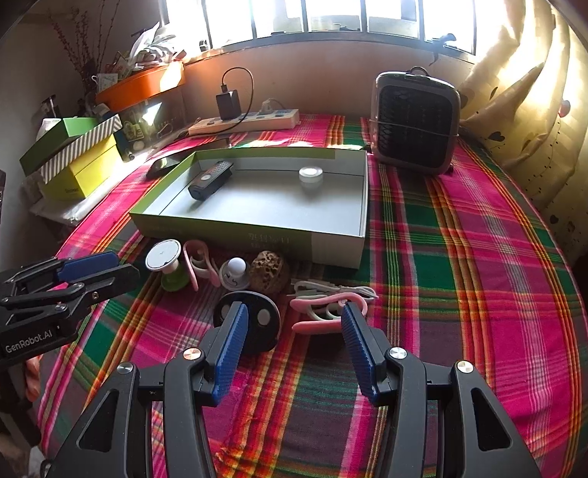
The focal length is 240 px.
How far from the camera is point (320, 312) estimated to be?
0.15 meters

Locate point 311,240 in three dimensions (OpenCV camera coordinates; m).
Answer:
(0.013, 0.001, 0.171)

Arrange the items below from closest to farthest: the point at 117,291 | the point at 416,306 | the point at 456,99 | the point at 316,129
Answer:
the point at 117,291
the point at 416,306
the point at 456,99
the point at 316,129

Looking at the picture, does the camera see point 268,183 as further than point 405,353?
Yes

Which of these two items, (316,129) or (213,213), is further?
(316,129)

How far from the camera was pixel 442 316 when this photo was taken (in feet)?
0.47

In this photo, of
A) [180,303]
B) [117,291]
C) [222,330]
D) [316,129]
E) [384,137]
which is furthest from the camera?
[316,129]

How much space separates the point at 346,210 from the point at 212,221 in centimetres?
12.8

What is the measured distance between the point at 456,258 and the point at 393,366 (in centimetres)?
15.9

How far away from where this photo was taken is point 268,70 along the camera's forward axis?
496mm

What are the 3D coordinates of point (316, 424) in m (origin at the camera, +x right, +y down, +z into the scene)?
(0.013, 0.105, 0.104)

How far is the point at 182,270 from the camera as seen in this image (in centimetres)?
18.1

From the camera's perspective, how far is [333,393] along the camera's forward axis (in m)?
0.12

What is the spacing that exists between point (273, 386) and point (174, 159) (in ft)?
1.29

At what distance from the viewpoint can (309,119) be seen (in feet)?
1.59

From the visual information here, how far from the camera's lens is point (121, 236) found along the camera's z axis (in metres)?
0.25

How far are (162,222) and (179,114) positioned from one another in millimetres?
563

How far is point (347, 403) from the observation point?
112 millimetres

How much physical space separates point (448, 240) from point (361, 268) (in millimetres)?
98

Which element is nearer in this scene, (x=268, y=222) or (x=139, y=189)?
(x=268, y=222)

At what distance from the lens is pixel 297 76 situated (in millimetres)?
492

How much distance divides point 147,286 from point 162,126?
558mm

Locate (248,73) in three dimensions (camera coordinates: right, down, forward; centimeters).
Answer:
(-11.9, -44.3, 51.2)
